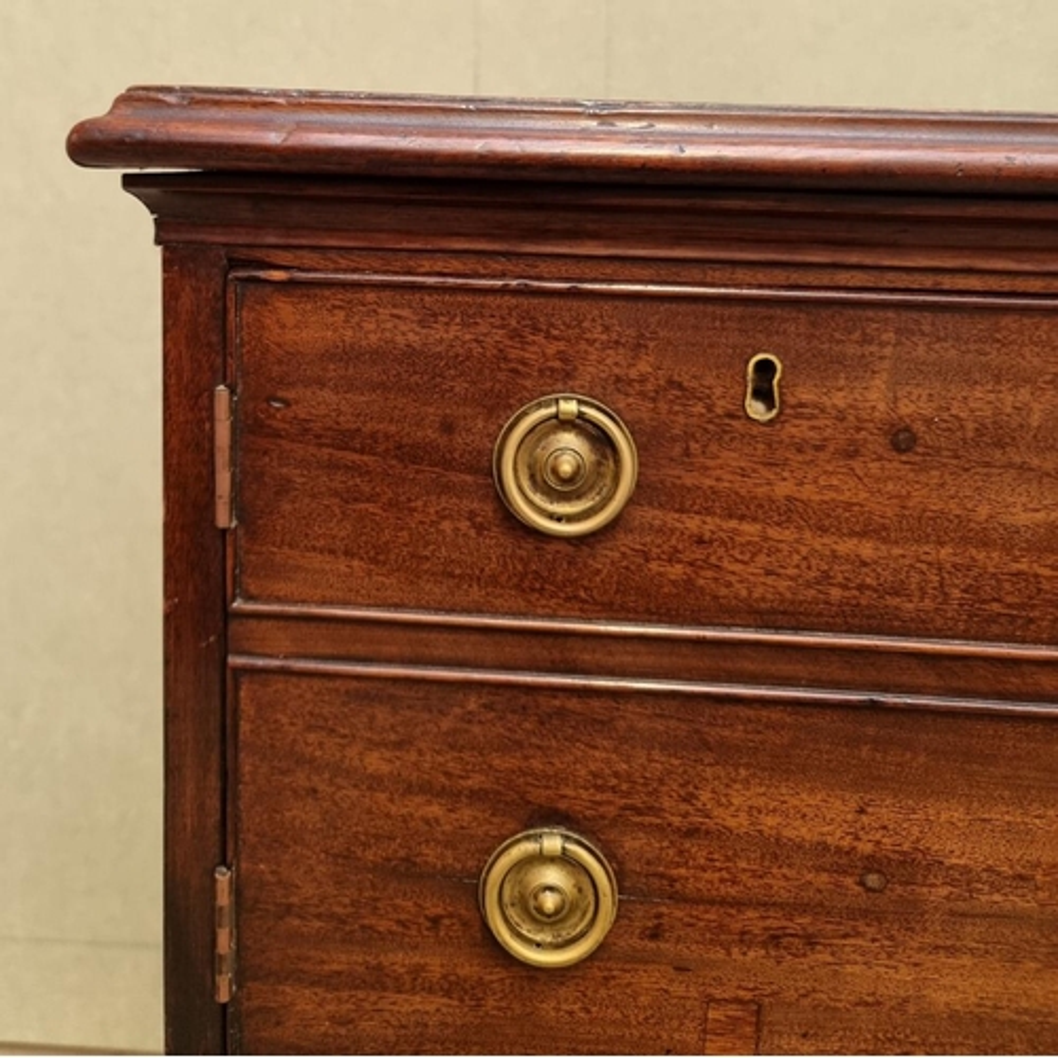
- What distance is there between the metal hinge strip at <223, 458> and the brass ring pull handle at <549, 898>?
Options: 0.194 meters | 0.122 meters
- 0.194 meters
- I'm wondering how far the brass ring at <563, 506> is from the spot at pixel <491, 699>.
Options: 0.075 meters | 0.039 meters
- 0.075 meters
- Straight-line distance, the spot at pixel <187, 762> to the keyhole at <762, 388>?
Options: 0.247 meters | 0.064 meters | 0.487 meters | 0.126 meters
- 0.247 meters
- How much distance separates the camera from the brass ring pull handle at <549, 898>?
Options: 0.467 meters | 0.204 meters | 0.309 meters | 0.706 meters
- 0.706 meters
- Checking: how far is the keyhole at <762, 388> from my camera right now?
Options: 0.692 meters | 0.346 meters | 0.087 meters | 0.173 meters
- 0.692 meters
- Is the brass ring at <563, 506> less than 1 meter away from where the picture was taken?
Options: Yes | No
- Yes
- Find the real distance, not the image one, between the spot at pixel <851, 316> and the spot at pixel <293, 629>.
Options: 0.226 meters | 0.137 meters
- 0.226 meters
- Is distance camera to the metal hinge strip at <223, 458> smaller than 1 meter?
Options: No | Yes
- Yes
